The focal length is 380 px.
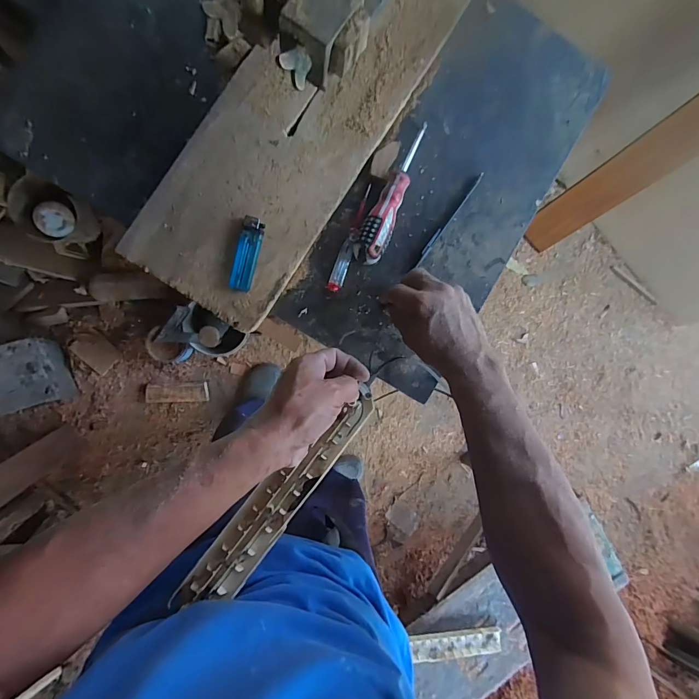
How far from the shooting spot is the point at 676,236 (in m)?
1.354

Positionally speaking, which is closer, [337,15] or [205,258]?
[337,15]

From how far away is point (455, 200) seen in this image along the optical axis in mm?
468

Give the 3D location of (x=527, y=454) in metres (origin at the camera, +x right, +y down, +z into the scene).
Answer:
(0.155, 0.092, 0.331)

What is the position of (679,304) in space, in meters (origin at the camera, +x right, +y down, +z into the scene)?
(1.303, -0.176, 1.499)

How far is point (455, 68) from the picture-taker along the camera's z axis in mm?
466

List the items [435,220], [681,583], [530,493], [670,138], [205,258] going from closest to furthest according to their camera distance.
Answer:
1. [530,493]
2. [205,258]
3. [435,220]
4. [670,138]
5. [681,583]

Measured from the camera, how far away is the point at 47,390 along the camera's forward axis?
108.9 centimetres

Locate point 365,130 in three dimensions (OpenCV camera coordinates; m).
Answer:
(0.018, -0.253, 0.439)

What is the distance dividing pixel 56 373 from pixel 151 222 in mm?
1012

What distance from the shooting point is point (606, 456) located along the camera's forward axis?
1468mm

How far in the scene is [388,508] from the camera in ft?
4.476

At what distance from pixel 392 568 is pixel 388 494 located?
25.2 centimetres

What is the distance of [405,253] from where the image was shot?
0.463 m

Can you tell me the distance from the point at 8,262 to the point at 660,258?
2.211 meters

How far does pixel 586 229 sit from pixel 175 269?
1569mm

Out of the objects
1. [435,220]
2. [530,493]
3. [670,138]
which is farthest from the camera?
[670,138]

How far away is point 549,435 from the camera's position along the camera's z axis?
4.750 ft

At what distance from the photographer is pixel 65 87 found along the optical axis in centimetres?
41.2

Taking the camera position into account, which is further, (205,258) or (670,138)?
(670,138)

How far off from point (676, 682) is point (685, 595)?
35.9 centimetres

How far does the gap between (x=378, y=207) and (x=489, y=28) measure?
276mm

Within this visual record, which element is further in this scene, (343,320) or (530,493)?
(343,320)
